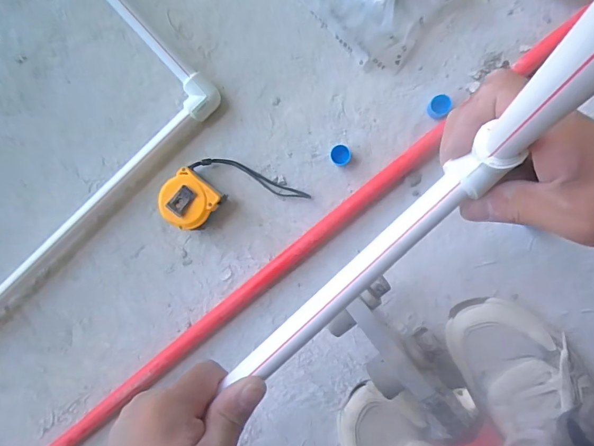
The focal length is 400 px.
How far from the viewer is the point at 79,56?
505 millimetres

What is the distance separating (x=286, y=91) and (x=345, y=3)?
11.5 centimetres

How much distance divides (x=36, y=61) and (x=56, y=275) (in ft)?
0.912

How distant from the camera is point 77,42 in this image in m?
0.507

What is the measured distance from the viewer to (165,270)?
49.5 cm

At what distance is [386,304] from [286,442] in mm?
209

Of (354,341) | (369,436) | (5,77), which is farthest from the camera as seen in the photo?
(5,77)

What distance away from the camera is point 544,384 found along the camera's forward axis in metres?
0.384

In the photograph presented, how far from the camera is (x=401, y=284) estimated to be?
18.49 inches

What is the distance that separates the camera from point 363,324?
378 millimetres

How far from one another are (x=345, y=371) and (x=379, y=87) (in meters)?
0.336

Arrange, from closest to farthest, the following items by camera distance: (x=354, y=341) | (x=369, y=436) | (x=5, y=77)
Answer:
(x=369, y=436) < (x=354, y=341) < (x=5, y=77)

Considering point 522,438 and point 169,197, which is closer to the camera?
point 522,438

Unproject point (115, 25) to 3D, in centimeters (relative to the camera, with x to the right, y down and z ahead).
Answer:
(-22.9, -24.9, 49.9)

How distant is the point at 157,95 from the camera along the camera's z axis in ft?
1.645

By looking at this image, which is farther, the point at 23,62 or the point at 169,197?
the point at 23,62

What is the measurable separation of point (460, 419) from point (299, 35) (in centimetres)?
44.6

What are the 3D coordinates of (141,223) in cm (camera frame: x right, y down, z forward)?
(-19.4, 0.1, 49.7)

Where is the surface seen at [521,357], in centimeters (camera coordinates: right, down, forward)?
(22.4, 13.4, 39.6)

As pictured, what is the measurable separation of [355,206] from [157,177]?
0.794 feet

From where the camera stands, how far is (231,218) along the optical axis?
0.489 m

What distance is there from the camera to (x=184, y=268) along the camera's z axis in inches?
19.36

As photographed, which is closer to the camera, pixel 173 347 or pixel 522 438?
pixel 522 438
